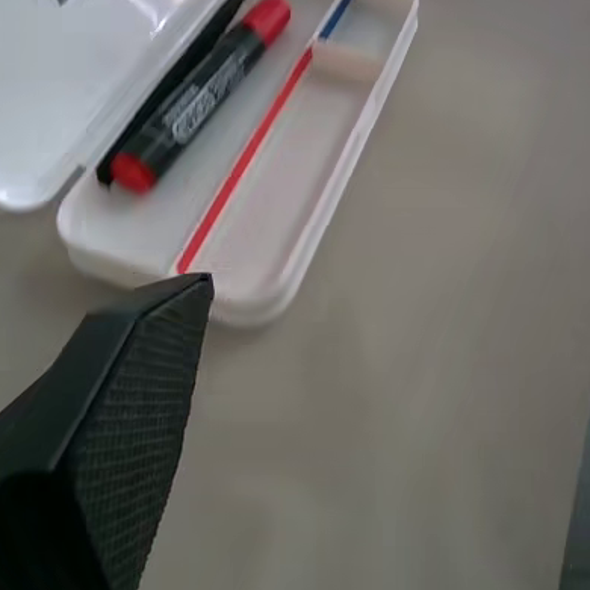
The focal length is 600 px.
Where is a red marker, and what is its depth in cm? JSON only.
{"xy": [150, 152], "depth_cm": 22.0}
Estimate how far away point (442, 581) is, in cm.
17.7
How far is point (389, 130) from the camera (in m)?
0.264
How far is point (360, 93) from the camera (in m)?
0.274
